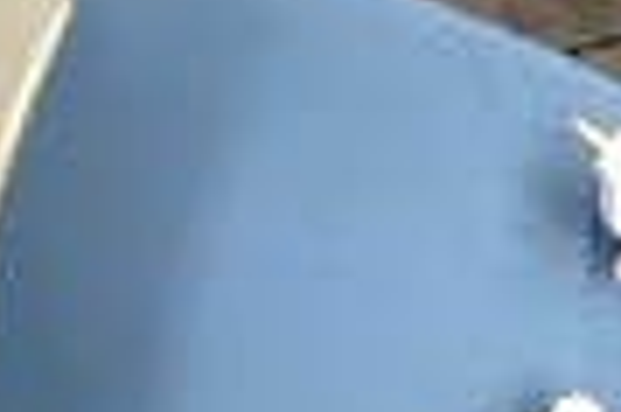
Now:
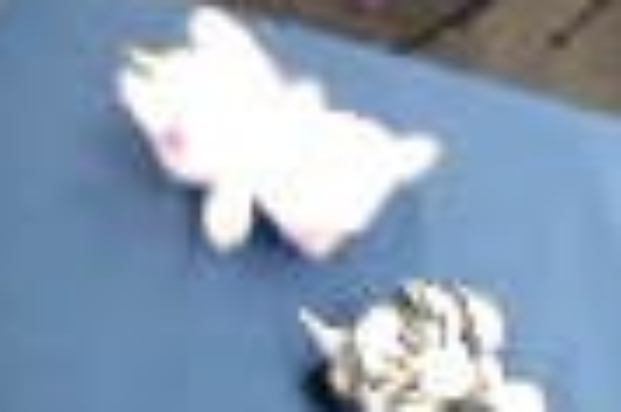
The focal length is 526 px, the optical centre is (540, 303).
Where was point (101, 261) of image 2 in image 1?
[532, 292]
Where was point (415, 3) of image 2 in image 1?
out of view
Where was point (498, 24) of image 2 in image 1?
out of view
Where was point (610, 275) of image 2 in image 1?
out of view
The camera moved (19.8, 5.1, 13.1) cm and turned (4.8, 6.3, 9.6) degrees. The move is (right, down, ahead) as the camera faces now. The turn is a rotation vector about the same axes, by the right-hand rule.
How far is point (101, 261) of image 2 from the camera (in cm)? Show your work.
Same point in image 1: (532, 292)
Lens distortion: too large to triangulate
Estimated depth ≈ 23.6 cm
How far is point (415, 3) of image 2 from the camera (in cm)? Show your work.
Same point in image 1: out of view, so can't triangulate
Estimated depth ≈ 122.4 cm
